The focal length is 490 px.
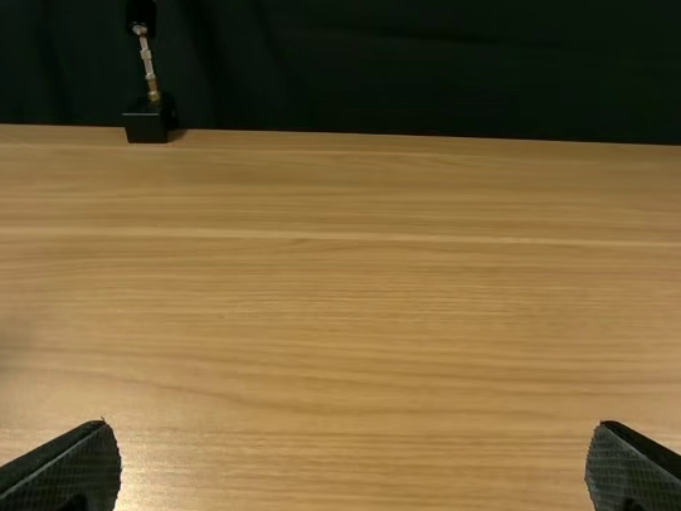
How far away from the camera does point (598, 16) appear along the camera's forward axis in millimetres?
601

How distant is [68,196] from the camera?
46.4 centimetres

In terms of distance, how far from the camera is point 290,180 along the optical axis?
1.641ft

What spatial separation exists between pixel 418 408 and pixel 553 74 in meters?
0.547

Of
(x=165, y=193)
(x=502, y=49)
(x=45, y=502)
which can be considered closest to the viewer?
(x=45, y=502)

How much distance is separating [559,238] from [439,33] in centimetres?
34.9

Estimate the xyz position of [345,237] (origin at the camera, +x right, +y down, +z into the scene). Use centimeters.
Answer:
(0.5, -1.5, 41.7)

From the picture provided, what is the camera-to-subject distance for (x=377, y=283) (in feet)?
1.196

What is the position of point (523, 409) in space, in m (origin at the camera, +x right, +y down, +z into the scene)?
(0.104, 0.088, 0.272)

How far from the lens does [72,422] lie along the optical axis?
262 mm

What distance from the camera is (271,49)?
0.663 meters

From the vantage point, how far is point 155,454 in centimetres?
24.7

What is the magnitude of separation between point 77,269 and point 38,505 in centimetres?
33.9

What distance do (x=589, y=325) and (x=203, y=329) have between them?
26.2 centimetres

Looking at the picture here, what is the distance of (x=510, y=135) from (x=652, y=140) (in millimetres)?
197

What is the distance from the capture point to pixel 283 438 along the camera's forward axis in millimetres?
256

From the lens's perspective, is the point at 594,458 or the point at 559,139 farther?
the point at 559,139

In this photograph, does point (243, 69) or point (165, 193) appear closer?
point (165, 193)

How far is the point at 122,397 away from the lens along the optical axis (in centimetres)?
27.6

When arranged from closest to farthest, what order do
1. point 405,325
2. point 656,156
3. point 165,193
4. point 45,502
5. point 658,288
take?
point 45,502 → point 405,325 → point 658,288 → point 165,193 → point 656,156

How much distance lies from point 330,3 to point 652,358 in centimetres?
54.6

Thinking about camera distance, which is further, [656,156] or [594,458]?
[656,156]

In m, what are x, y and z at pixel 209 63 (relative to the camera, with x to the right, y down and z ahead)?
(-0.179, -0.264, 0.680)
